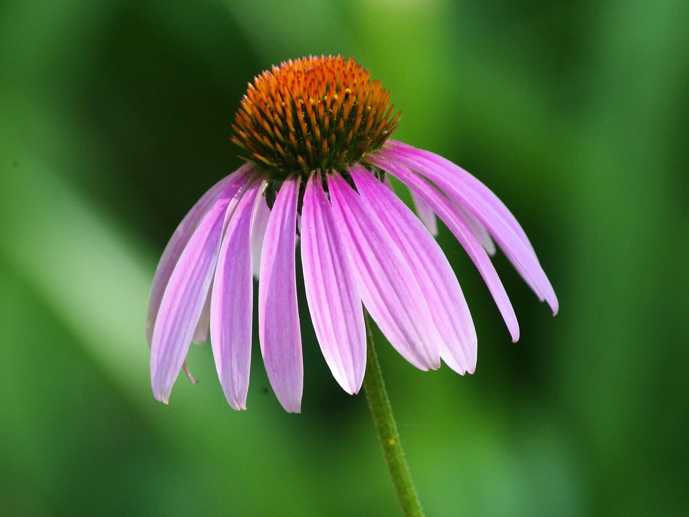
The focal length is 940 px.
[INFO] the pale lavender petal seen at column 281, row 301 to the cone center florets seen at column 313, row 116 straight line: 44 millimetres.
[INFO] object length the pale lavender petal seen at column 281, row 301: 37 millimetres.
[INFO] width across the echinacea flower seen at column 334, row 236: 64 millimetres.
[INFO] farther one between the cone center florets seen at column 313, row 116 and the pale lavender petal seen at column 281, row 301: The cone center florets.
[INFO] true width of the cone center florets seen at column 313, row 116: 32 millimetres.
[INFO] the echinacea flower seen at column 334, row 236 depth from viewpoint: 165 millimetres.
